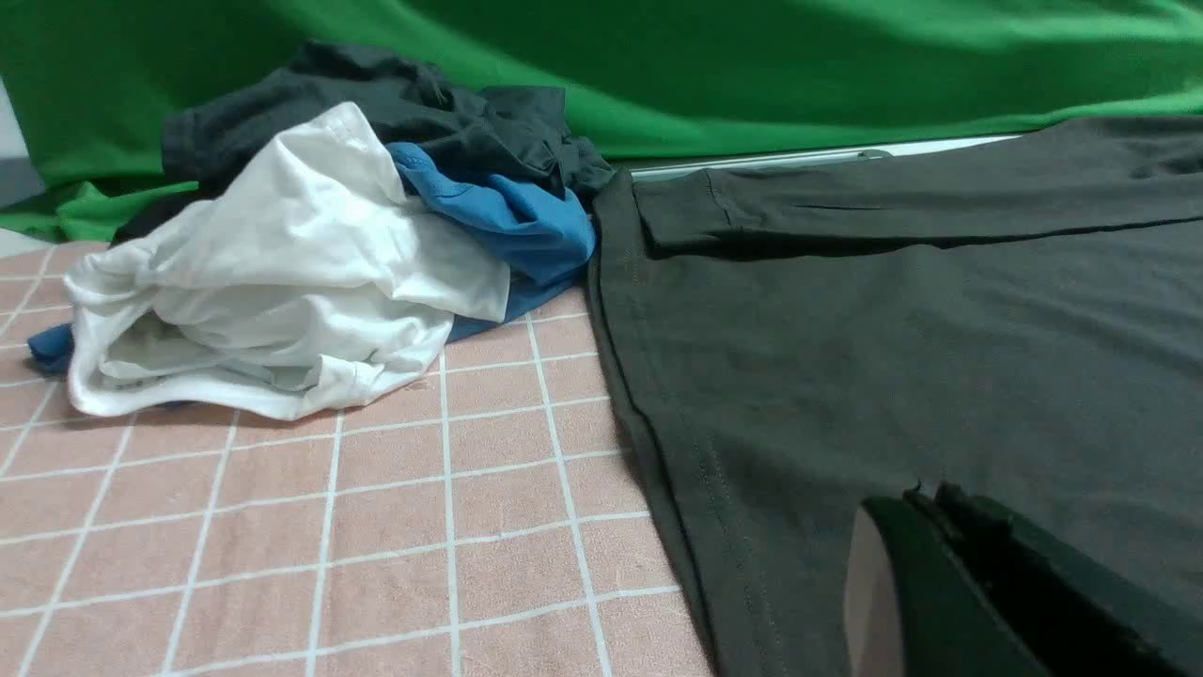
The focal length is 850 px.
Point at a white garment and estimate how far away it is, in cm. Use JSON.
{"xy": [273, 311], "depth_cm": 39.7}
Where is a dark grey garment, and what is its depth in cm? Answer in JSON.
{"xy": [887, 322], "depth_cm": 45.2}
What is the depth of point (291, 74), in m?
0.504
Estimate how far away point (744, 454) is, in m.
0.365
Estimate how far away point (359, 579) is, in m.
0.315
